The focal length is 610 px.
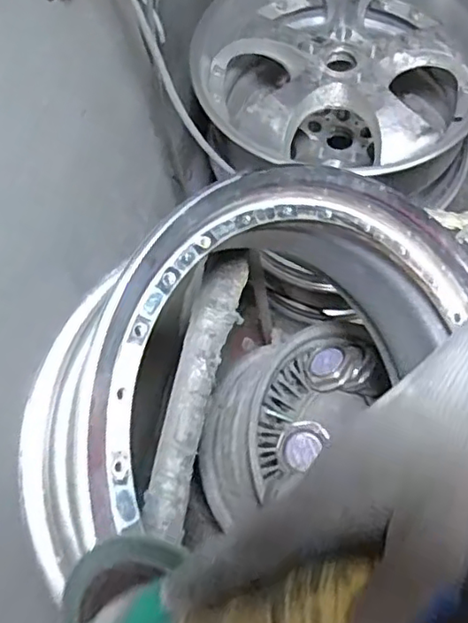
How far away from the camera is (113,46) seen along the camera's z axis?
0.789 m

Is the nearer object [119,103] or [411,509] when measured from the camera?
[411,509]

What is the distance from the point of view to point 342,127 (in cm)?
110.9

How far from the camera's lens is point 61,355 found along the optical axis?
1.982ft

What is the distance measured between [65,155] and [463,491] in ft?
2.288

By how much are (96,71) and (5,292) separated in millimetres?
303

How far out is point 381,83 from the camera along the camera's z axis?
0.894 metres

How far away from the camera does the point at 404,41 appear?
0.900 meters

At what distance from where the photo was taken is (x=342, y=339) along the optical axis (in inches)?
41.47

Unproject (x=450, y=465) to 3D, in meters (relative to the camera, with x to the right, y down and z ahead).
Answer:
(0.077, 0.052, 0.223)

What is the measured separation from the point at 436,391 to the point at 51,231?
69.2cm

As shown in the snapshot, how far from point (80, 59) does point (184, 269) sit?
1.309 feet

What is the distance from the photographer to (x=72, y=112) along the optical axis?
0.758 meters

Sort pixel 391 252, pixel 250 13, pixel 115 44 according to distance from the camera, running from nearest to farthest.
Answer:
1. pixel 391 252
2. pixel 115 44
3. pixel 250 13

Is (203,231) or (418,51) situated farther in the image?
(418,51)

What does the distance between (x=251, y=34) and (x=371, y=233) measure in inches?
21.00

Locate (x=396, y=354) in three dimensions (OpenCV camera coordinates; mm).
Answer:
(194, 45, 728)

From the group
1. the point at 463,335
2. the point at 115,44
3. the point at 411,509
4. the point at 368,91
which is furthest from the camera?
the point at 368,91

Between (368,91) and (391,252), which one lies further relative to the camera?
(368,91)

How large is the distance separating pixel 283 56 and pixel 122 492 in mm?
745

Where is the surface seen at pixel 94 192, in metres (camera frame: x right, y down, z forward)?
(-0.205, -0.182, 0.896)

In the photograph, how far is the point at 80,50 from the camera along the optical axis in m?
0.726

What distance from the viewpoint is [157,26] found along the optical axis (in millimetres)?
732
